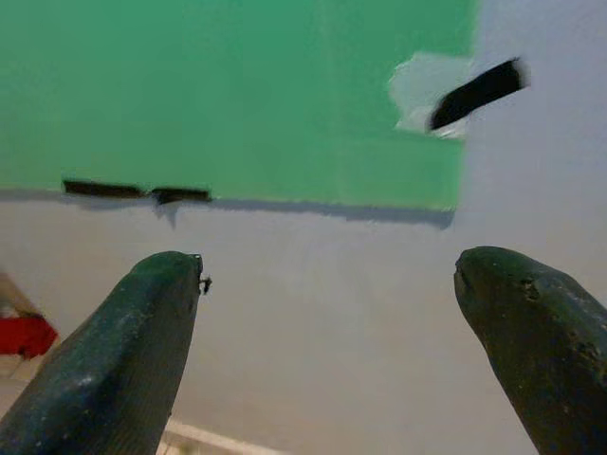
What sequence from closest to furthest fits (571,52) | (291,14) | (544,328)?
(544,328) < (571,52) < (291,14)

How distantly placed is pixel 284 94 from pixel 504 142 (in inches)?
5.25

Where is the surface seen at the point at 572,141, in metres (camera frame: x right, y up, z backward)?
(0.146, 0.044, -0.208)

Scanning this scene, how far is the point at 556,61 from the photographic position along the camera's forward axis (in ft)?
0.618

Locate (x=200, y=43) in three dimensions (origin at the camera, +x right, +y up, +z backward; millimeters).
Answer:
(-64, 111, -237)

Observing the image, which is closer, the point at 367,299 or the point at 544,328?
the point at 544,328

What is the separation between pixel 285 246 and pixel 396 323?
0.121 metres

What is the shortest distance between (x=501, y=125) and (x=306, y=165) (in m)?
0.122

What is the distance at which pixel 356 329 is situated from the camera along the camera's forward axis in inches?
14.46

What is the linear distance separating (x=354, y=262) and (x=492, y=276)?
0.765 feet

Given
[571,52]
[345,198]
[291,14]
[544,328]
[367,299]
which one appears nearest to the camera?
[544,328]

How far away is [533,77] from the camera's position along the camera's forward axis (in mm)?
195

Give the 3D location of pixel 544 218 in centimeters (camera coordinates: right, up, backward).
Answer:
(15.0, 0.3, -23.8)

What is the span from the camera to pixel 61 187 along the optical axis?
0.373 m

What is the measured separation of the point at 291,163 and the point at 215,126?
6.0cm

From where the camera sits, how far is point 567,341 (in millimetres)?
63

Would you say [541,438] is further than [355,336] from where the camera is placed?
No

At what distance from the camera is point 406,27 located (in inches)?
7.75

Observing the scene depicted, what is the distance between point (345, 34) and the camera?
208 millimetres

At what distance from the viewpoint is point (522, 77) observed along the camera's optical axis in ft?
0.646

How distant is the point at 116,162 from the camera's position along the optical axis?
32.6 centimetres

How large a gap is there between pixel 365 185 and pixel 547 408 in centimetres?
20.3

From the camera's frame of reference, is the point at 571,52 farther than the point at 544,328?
Yes
